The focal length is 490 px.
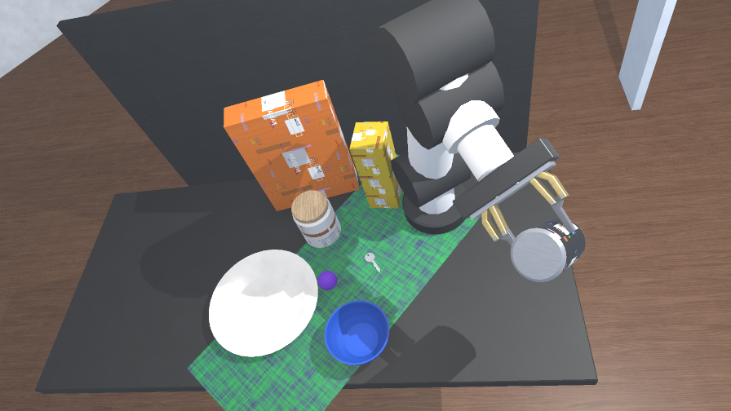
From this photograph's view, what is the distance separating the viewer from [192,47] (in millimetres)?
1204

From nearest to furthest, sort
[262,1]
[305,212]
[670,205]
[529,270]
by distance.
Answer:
[529,270], [305,212], [262,1], [670,205]

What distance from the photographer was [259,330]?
0.977 metres

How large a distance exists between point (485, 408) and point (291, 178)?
3.148 ft

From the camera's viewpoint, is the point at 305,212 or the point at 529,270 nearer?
the point at 529,270

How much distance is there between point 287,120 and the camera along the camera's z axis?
3.058 ft

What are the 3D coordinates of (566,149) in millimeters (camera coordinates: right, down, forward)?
(811, -225, 1975)

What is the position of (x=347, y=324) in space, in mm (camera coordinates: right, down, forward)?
(-34, 227, 938)

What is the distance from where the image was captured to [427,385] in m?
0.866

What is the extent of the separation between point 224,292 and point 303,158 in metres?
0.326

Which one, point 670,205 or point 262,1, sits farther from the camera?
point 670,205

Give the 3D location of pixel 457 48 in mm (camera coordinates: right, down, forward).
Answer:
(113, -193, 603)

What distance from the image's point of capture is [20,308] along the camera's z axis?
2.094 meters

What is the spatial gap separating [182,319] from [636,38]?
1.892m

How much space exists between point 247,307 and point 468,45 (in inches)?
27.00

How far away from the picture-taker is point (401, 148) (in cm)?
148.0

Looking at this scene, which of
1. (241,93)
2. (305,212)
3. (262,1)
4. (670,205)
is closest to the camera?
(305,212)

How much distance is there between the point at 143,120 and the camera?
1421 millimetres

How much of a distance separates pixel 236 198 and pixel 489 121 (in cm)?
73.0

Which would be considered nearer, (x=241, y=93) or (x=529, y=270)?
(x=529, y=270)

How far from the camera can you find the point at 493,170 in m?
0.653

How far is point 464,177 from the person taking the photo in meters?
0.932

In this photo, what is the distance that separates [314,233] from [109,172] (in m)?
1.904
